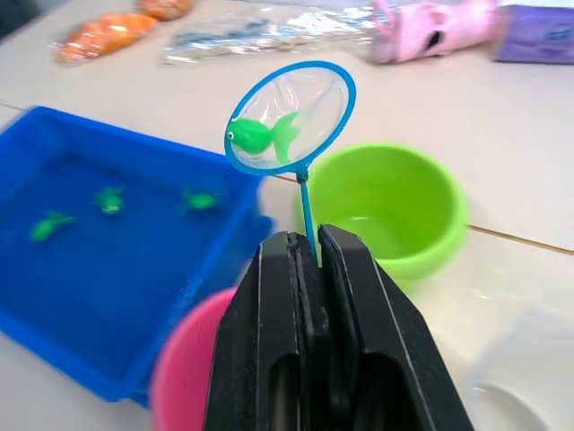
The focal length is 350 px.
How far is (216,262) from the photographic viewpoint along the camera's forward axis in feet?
0.805

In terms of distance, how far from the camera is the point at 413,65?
485mm

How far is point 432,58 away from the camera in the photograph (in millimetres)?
491

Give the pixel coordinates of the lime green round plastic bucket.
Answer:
(390, 210)

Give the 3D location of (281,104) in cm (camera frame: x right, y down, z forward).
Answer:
(-0.3, -5.7, 18.4)

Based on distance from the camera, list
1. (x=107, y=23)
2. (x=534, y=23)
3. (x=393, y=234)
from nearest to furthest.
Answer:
(x=393, y=234) → (x=534, y=23) → (x=107, y=23)

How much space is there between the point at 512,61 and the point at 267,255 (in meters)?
0.546

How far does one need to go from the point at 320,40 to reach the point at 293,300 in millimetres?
564

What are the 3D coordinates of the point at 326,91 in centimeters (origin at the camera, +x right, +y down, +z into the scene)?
(2.0, -6.1, 17.6)

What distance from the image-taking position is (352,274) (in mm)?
68

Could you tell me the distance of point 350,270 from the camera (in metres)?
0.068

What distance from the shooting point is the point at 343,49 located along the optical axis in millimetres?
523

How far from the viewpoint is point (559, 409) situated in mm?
237

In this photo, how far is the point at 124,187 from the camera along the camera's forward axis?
1.290ft

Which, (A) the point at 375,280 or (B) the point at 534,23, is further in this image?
(B) the point at 534,23

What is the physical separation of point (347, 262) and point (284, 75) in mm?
146

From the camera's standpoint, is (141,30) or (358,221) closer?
(358,221)

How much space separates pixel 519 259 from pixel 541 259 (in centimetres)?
1.8

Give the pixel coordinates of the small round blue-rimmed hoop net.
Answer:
[291, 118]
